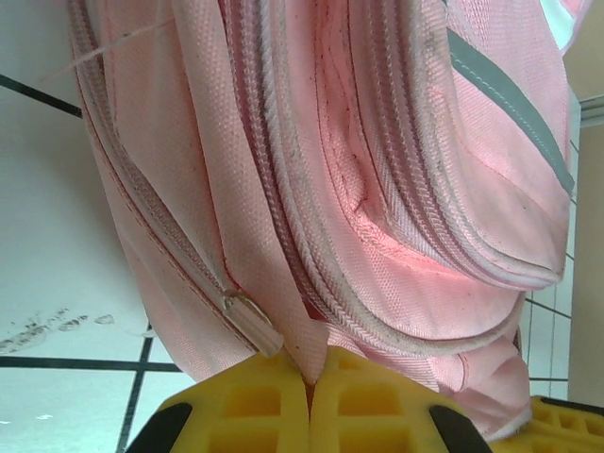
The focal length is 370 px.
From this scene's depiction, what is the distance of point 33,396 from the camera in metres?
0.141

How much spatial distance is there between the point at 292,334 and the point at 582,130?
915mm

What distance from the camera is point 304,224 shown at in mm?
76

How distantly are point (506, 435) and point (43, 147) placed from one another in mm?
235

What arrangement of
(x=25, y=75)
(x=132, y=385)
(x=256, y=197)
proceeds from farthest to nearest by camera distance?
1. (x=132, y=385)
2. (x=25, y=75)
3. (x=256, y=197)

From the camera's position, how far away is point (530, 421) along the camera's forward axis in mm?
179

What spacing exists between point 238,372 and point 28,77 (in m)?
0.144

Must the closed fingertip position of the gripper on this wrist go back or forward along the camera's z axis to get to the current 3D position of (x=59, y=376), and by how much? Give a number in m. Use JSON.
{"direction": "forward", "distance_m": 0.053}

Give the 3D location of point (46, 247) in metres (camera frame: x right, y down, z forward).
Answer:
(-0.100, 0.007, 0.145)

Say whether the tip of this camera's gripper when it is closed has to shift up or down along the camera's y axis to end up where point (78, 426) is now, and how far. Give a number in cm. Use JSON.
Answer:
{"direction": "down", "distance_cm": 4.6}

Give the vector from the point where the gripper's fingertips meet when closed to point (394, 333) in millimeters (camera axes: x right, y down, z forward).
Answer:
(22, -8, 0)

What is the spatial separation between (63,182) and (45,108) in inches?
1.17

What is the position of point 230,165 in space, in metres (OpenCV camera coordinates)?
(-0.013, -0.012, 0.070)

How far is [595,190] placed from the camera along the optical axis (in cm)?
70.7

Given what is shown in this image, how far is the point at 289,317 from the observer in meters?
0.075

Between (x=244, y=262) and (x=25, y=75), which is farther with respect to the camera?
(x=25, y=75)

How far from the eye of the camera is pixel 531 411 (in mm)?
182

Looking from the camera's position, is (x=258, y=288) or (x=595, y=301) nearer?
(x=258, y=288)

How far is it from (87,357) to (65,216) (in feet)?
0.193

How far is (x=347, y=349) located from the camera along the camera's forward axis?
8.8 cm

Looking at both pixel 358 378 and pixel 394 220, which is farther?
pixel 394 220

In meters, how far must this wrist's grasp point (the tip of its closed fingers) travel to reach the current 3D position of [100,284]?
0.108

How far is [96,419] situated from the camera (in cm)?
15.5

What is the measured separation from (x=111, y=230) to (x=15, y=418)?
0.077 meters

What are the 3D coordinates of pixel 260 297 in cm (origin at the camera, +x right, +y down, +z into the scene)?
(-0.8, 1.4, 7.6)

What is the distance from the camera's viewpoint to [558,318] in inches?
22.74

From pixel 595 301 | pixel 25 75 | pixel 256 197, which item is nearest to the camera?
pixel 256 197
